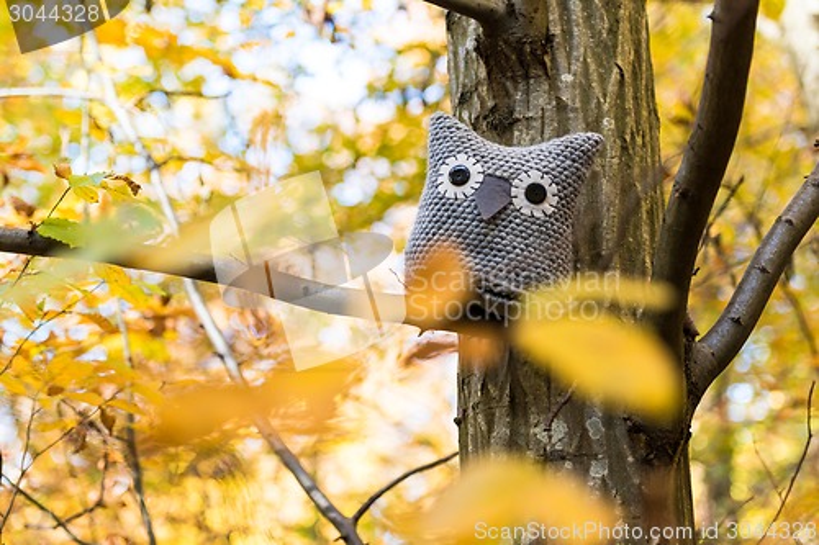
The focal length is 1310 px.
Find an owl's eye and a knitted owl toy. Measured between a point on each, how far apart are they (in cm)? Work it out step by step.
Owl's eye: pixel (534, 193), depth ≈ 124.2 cm
Knitted owl toy: pixel (500, 208), depth ≈ 125.0 cm
Difference in the image plane ≈ 3.5 cm
Depth difference = 125.0 - 124.2 = 0.8 cm
Distance = √(difference in the image plane² + depth difference²) = √(3.5² + 0.8²) = 3.6 cm
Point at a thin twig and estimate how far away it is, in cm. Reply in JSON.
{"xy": [397, 483], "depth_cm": 144.0}
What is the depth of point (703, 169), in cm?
101.2
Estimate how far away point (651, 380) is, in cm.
98.4
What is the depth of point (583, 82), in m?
1.331
